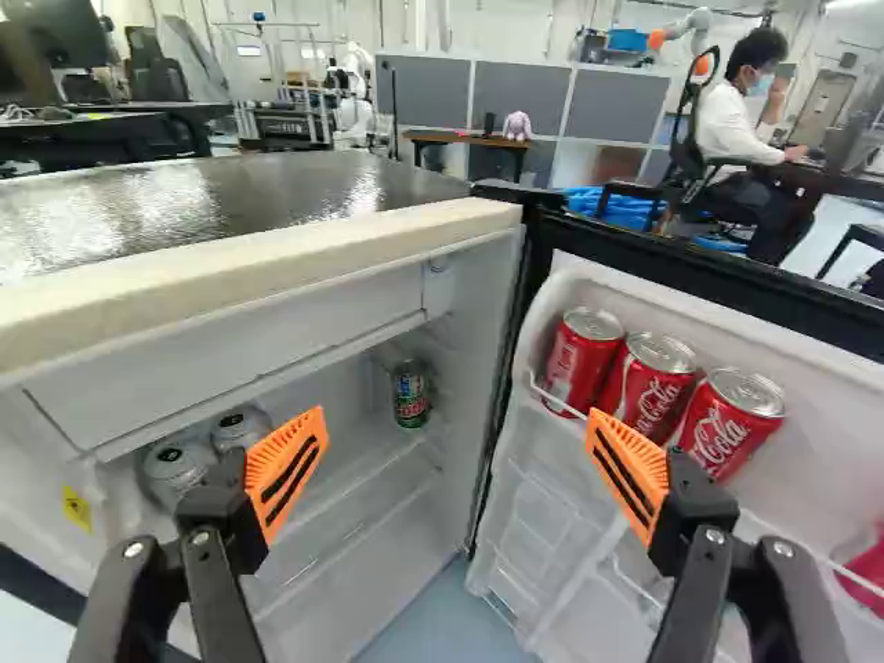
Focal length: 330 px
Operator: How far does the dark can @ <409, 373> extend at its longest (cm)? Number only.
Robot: 12.1
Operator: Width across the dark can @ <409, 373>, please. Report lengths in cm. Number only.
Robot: 5.7
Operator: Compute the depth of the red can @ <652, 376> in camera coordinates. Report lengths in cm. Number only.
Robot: 25.8
